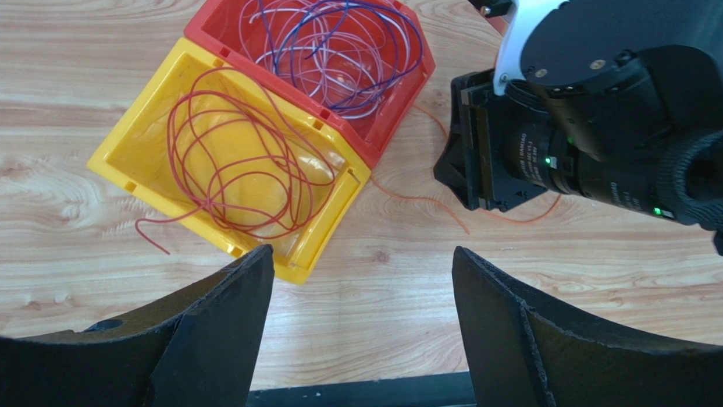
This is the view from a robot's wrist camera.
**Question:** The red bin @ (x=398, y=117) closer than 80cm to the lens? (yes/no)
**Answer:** Yes.

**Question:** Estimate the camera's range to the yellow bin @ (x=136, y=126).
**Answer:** 27.9cm.

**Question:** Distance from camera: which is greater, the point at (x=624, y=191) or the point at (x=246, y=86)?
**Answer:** The point at (x=246, y=86).

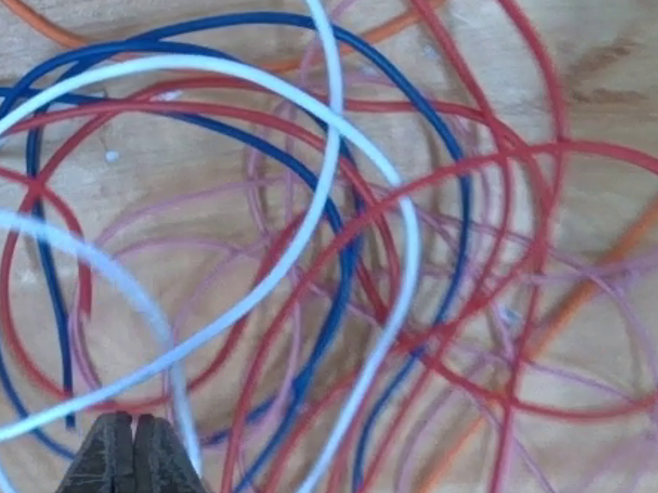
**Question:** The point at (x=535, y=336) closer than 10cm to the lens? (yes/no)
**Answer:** No.

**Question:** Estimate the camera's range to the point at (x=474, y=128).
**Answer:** 18.4cm.

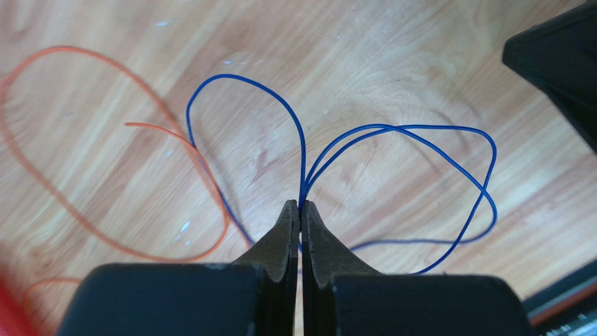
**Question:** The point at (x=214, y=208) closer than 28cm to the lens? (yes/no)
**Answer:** Yes.

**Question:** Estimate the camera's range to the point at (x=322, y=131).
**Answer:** 18.1cm.

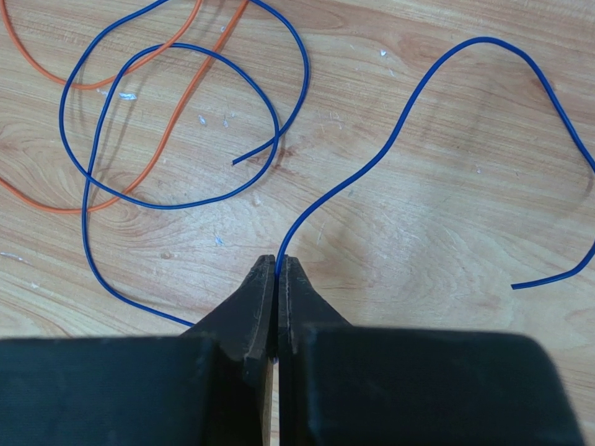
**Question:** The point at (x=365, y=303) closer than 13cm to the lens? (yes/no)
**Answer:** No.

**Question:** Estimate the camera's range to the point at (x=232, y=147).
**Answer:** 17.8cm.

